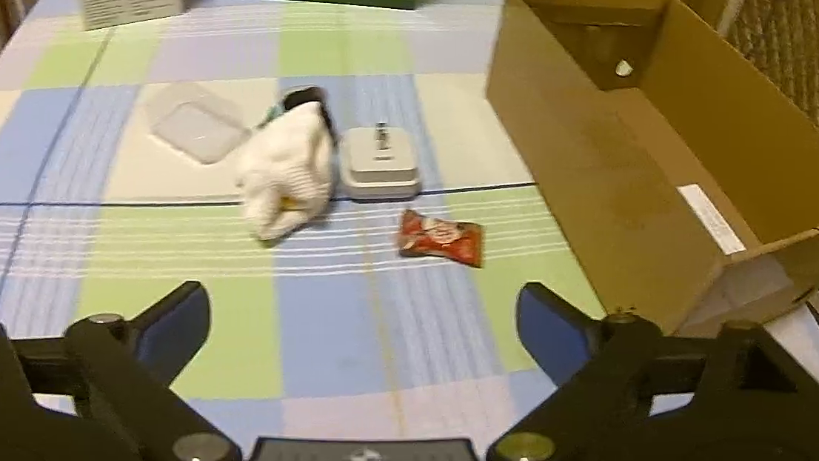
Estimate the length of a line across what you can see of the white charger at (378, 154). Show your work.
Actual size ≈ 6.4 cm
Edge pixels: (378, 123), (380, 199)
Size in pixels = √((380 − 378)² + (199 − 123)²) = 76 px
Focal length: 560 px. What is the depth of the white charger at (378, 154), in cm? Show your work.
Depth = focal length × actual size / size in pixels = 560 × 6.4 / 76 = 47.2 cm
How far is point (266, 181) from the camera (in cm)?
40.8
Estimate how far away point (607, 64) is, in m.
0.579
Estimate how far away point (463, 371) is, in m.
0.346
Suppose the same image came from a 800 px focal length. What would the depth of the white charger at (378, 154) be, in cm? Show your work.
Depth = focal length × actual size / size in pixels = 800 × 6.4 / 76 = 67.4 cm
